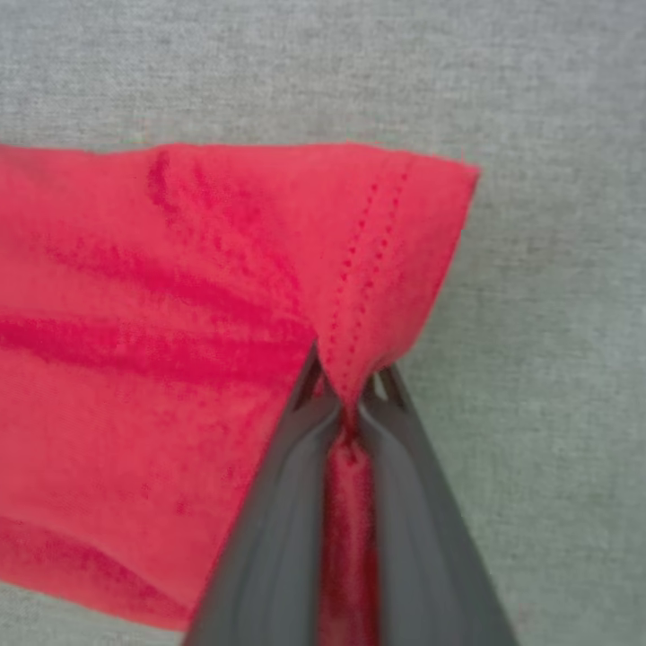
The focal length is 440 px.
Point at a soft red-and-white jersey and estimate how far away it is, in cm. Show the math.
Pixel: (41, 313)
Edges: (108, 614), (124, 153)
Apparent span = √((124 − 108)² + (614 − 153)²) = 461 px
True span ≈ 13.5 cm
Depth = focal length × true span / apparent span = 440 × 13.5 / 461 = 12.9 cm
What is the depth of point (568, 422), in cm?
11.8
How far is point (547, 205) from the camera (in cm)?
11.8
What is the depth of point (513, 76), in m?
0.118
